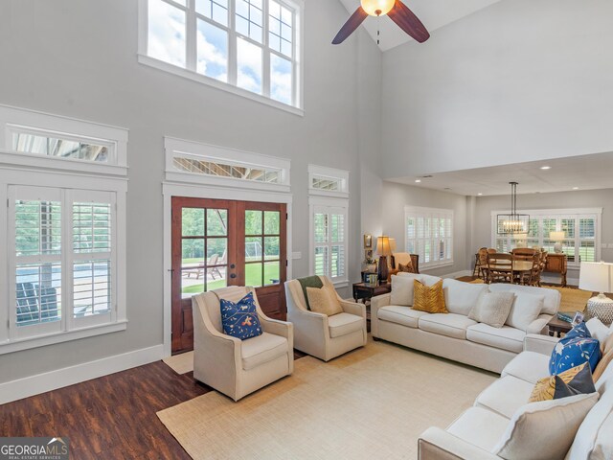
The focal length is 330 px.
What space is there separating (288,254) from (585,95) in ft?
15.9

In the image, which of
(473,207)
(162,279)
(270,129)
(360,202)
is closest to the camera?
(162,279)

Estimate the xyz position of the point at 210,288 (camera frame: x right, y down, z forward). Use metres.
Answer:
(-1.30, 0.79, 4.45)

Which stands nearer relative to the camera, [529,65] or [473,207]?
[529,65]

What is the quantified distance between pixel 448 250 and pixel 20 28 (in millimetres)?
9849

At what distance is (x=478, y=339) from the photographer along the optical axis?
11.8ft

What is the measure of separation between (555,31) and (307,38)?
3747 mm

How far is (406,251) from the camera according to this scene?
8.06 meters

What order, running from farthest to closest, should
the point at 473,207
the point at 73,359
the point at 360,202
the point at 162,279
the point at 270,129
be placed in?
the point at 473,207, the point at 360,202, the point at 270,129, the point at 162,279, the point at 73,359

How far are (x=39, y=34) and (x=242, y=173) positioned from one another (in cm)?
255

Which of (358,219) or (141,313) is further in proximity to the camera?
(358,219)

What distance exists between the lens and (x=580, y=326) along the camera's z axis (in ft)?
7.95

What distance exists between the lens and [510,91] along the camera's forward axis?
17.3 feet

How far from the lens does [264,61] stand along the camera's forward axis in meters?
5.12

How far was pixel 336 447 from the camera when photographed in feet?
7.87

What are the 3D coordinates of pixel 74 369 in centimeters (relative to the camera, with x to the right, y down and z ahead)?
(-237, 142, 337)

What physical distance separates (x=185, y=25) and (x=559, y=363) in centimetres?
517

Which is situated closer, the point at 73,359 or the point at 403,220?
the point at 73,359

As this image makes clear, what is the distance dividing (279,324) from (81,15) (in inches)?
150

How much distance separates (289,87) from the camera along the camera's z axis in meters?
5.54

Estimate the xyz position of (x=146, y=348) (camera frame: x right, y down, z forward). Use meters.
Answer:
(-1.89, 1.39, 3.88)

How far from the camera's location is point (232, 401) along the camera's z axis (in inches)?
118

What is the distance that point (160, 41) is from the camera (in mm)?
4062
